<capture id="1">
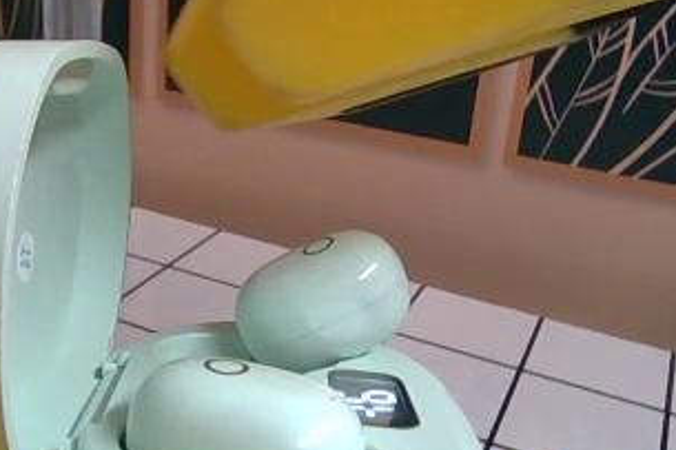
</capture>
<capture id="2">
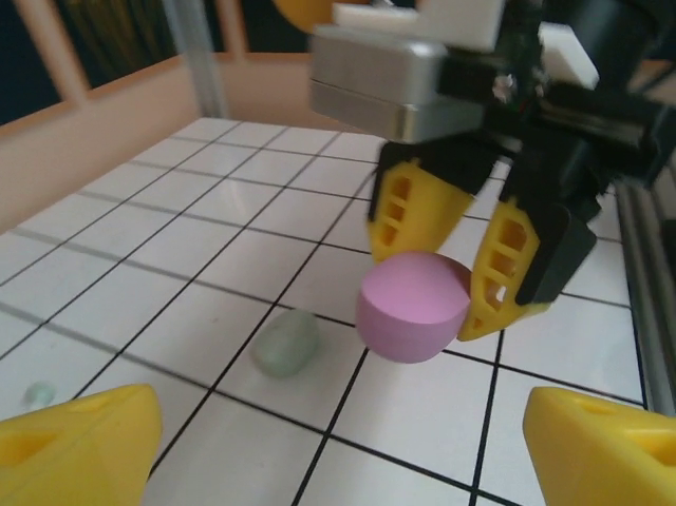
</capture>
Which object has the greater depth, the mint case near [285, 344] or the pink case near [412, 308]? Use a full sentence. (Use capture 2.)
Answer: Checking the mint case near [285, 344] against the pink case near [412, 308], the farther from the camera turns out to be the mint case.
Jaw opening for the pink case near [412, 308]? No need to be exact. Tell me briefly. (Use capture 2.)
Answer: The pink case near [412, 308] has a width of 4 cm.
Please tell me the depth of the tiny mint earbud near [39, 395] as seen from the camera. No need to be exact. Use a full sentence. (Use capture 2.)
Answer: Relative to the camera, the tiny mint earbud near [39, 395] sits at a depth of 32 cm.
